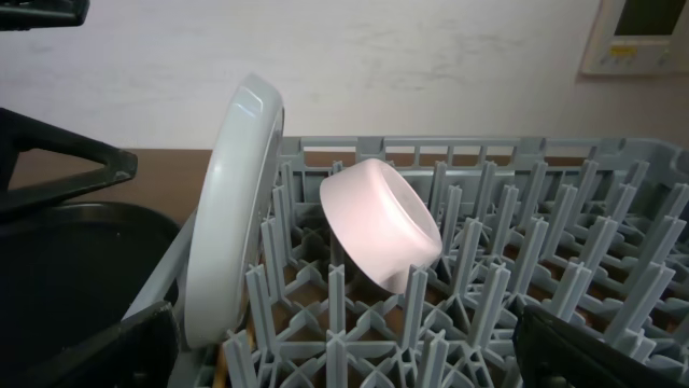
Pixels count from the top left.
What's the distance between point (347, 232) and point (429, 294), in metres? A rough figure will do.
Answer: 0.12 m
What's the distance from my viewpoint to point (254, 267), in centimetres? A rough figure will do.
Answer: 22 cm
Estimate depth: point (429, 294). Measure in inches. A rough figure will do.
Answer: 13 in
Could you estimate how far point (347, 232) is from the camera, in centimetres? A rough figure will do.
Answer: 26 cm
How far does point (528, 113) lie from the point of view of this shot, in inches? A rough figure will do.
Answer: 23 in
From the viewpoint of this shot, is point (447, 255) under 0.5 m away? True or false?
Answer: true
